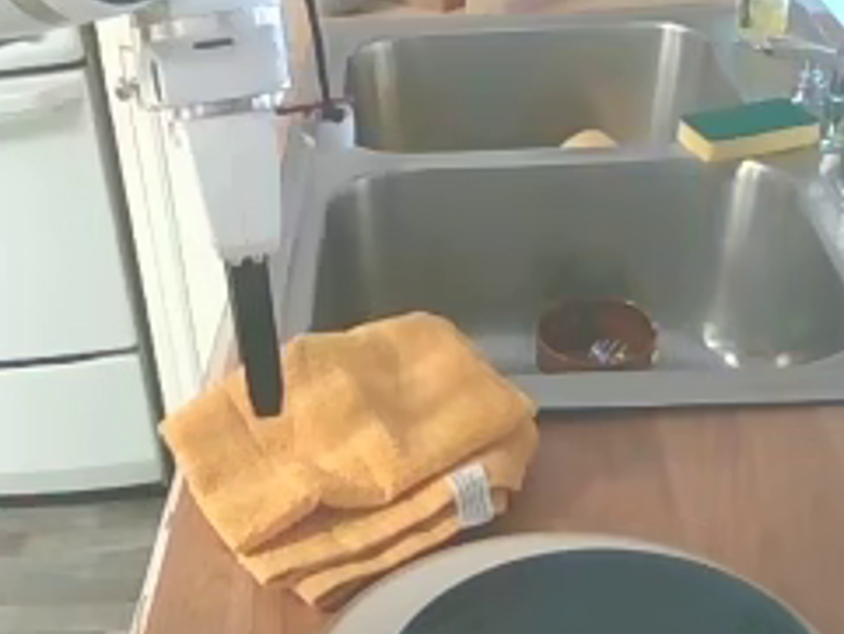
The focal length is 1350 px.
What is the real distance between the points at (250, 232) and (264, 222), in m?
0.009
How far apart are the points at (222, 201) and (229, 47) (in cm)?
9.0
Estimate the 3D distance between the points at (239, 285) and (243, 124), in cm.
9.4
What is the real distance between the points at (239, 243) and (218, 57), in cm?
9.9
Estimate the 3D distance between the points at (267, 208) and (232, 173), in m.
0.025
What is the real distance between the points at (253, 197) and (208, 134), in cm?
4.0
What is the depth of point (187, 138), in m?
0.698
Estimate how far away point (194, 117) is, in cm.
70.6
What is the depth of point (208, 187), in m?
0.699
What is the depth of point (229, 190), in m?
0.699
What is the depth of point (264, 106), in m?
0.706
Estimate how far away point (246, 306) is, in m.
0.756
